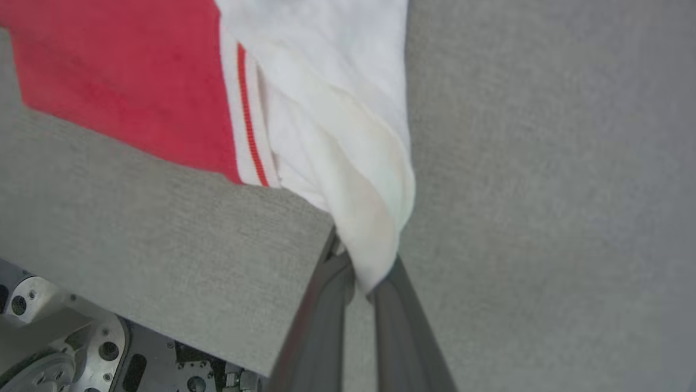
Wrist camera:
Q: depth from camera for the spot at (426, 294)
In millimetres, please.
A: 172
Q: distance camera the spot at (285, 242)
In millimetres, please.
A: 165
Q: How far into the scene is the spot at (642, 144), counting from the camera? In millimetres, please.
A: 180
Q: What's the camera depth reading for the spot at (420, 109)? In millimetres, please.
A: 166
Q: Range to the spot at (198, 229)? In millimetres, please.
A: 164
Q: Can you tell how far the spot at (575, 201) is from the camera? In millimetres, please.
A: 176
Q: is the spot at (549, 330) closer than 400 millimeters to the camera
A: yes
